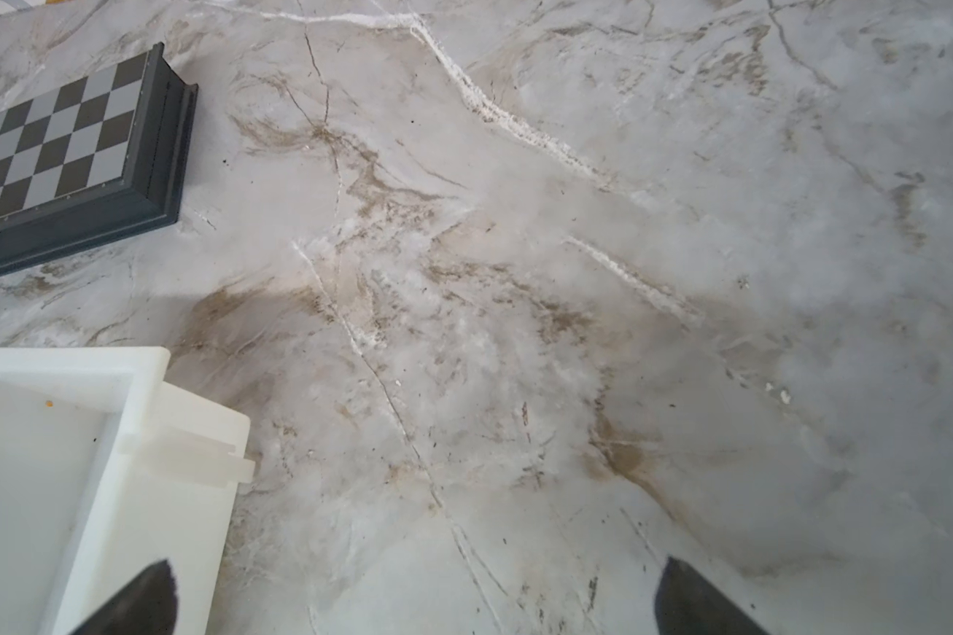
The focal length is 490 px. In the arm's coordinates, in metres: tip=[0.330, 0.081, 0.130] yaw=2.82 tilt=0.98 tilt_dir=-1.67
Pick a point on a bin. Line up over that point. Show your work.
Bin: at (60, 361)
Spot straight below the gripper: (504, 584)
Offset right in the image: about -0.165 m
Offset up in the image: about 0.078 m
Image right, in the arm's axes = (cos(yaw), sin(yaw)) = (cos(2.82), sin(2.82)) = (-0.949, 0.316)
Image up, in the arm's axes = (-sin(yaw), cos(yaw)) = (-0.316, -0.949)
Move = offset right * image right + offset up * image up = -0.165 * (-0.949, 0.316) + 0.078 * (-0.316, -0.949) = (0.132, -0.126) m
Target = tip + move = (0.330, 0.081) + (0.132, -0.126) = (0.462, -0.045) m
Length of the move = sqrt(0.132^2 + (-0.126)^2) = 0.182 m
Lined up already (within 0.02 m)? 0.182 >= 0.02, so no
